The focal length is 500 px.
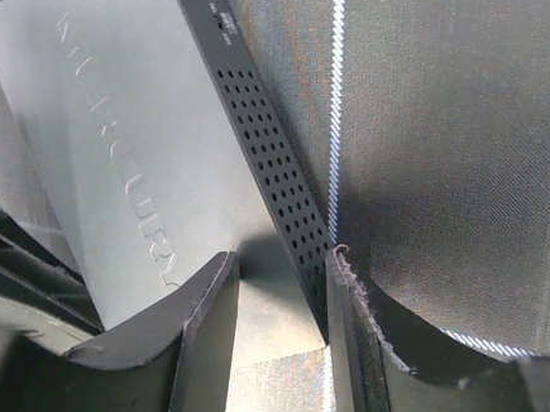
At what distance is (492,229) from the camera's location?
131 millimetres

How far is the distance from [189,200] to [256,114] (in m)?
0.034

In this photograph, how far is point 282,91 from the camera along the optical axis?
0.520 ft

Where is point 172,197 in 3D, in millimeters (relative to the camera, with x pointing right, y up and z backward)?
(-33, 3, -160)

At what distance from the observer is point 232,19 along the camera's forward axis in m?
0.160

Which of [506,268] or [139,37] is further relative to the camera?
[139,37]

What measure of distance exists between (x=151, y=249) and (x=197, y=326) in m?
0.090

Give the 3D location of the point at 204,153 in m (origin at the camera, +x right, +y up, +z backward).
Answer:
(-0.021, 0.016, -0.148)

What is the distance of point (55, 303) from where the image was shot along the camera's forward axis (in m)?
0.194

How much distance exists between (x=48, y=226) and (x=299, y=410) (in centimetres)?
15.4

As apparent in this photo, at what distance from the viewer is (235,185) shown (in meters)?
0.144

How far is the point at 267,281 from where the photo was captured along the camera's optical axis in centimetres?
14.5

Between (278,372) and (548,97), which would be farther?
(278,372)

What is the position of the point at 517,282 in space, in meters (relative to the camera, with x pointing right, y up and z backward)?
(0.065, -0.020, -0.130)

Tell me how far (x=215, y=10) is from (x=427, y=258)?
0.325 feet

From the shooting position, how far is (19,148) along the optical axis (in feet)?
0.821

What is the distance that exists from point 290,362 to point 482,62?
0.392 feet

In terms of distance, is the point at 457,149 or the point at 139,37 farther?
the point at 139,37

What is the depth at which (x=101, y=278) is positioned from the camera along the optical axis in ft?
0.628

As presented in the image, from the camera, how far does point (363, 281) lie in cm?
11.8

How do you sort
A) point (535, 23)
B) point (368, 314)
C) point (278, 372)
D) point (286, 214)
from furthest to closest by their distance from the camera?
point (278, 372)
point (286, 214)
point (535, 23)
point (368, 314)

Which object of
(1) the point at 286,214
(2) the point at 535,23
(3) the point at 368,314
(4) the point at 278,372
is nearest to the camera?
(3) the point at 368,314

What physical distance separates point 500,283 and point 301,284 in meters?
0.054
